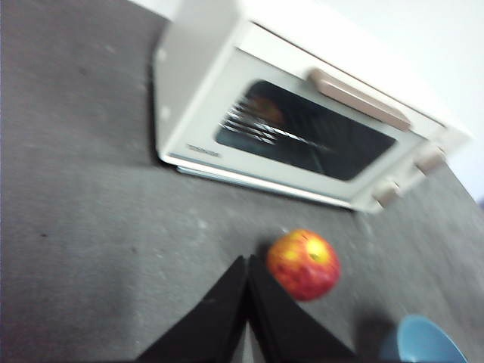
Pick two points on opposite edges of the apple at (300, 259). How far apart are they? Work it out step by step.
Actual size ~ 7.2 cm
Opposite edges: (281, 237), (328, 290)
Size in the image = sqrt((328 - 281)**2 + (290 - 237)**2) = 71 px
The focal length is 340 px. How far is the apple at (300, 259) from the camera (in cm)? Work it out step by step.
Distance from the camera = focal length * actual size / size in the image = 340 * 7.2 / 71 = 34.5 cm
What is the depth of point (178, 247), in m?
0.348
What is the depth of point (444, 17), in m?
0.762
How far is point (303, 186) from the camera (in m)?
0.472
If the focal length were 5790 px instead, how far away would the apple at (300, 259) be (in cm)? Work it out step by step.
Distance from the camera = focal length * actual size / size in the image = 5790 * 7.2 / 71 = 587.2 cm
